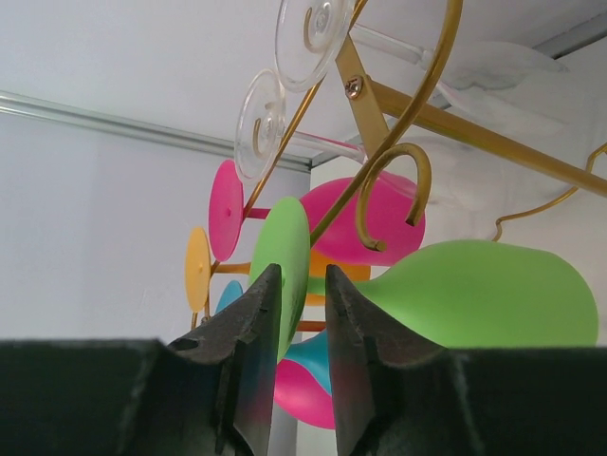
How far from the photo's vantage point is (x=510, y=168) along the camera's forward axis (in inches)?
17.28

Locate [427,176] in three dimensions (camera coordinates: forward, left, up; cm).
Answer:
(10.1, -3.3, 1.4)

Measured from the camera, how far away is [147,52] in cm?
49.4

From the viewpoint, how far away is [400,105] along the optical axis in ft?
0.50

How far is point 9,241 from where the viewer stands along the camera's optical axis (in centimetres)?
63.4

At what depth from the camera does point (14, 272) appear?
0.64 meters

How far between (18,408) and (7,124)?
0.81m

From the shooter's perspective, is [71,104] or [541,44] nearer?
[541,44]

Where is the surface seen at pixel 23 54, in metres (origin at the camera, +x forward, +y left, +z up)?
(0.511, 0.395, 0.241)

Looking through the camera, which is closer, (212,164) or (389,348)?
(389,348)

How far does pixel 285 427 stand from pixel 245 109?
81.7 cm

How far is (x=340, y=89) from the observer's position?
569 mm

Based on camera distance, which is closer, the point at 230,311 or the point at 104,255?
the point at 230,311

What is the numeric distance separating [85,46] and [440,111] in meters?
0.51

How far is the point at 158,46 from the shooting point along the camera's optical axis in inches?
18.83

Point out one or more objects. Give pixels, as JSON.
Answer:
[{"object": "wine glass rack", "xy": [456, 121]}]

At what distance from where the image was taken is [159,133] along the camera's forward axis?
75.0 centimetres

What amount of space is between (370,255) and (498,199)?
23.1cm
